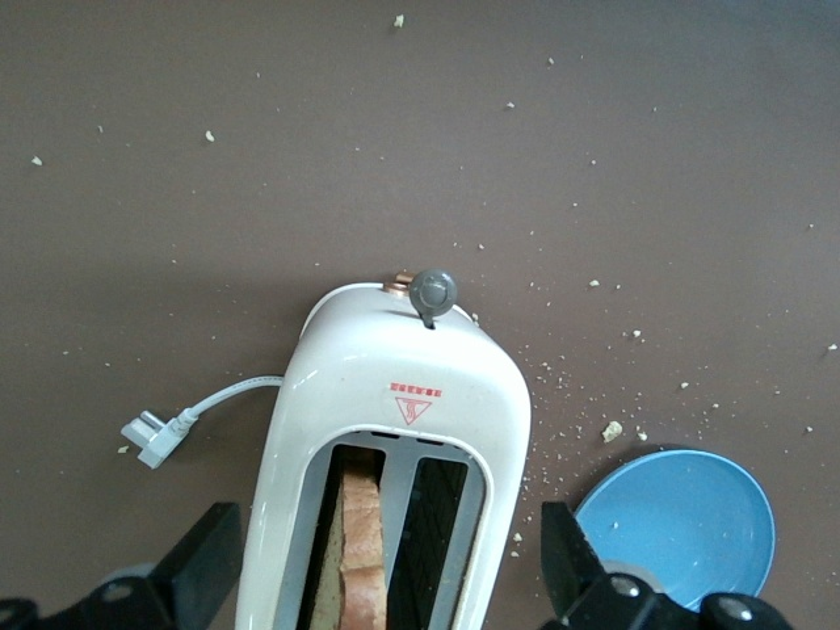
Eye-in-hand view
Question: In this wrist-cam shot, should you move up or down to point straight at the blue plate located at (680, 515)?
A) up B) down
Answer: B

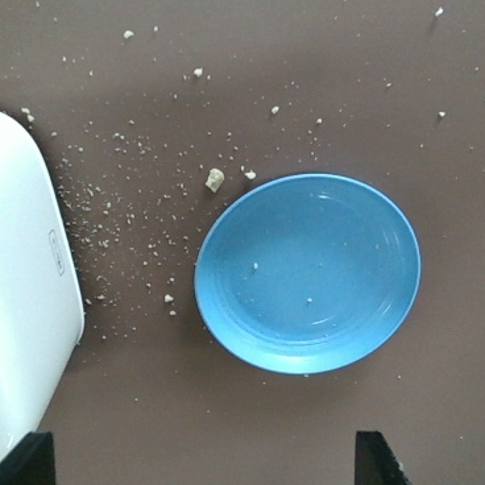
Question: In this wrist-cam shot, should you move up or down to point straight at the blue plate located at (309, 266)?
A) up B) down
Answer: A

